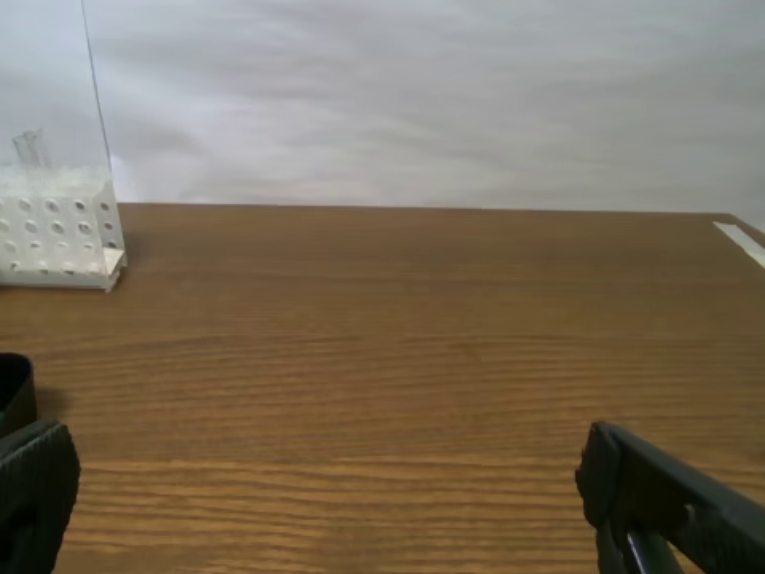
The camera is separated from the rack at (x=2, y=225) by 426 mm.
The side-to-side move that centers the gripper on the rack at (x=2, y=225) is 272 mm to the left.
